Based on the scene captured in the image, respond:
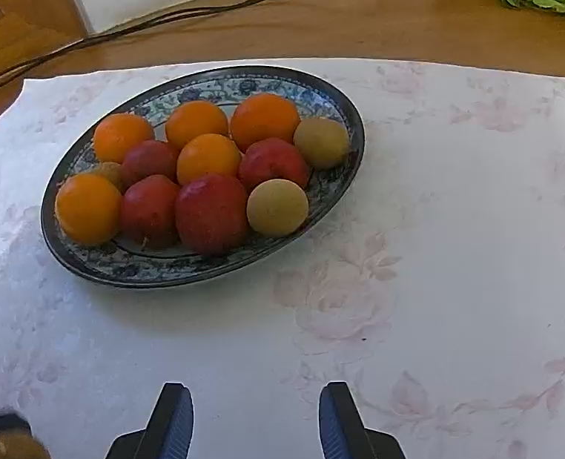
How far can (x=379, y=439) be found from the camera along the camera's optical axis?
0.092 metres

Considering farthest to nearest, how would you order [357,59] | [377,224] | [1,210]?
[357,59]
[1,210]
[377,224]

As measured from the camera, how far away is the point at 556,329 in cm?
15.1

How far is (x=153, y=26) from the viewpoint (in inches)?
18.74

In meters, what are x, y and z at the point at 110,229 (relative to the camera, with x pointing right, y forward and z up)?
(-0.079, 0.201, 0.001)

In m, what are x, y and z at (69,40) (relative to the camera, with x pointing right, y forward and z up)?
(-0.262, 0.496, 0.245)

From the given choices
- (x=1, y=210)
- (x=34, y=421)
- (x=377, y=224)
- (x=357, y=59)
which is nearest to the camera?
(x=34, y=421)

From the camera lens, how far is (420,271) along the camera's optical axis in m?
0.183

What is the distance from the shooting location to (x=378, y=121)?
0.844 ft

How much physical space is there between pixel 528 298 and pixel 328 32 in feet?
0.963

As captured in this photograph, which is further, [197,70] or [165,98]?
[197,70]

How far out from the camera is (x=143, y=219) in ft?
0.631

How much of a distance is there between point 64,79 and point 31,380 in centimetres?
33.6

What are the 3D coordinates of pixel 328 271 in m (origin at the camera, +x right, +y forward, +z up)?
(0.019, 0.191, -0.018)

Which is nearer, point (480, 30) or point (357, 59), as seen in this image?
point (357, 59)

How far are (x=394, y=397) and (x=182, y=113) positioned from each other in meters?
0.175

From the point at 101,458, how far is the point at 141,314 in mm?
66

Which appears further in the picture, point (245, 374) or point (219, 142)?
point (219, 142)

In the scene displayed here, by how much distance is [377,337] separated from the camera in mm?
166

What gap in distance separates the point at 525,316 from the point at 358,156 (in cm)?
10.1

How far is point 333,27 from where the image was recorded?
379mm

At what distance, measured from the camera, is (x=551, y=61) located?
0.301 m

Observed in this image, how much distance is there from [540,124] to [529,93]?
0.037 metres
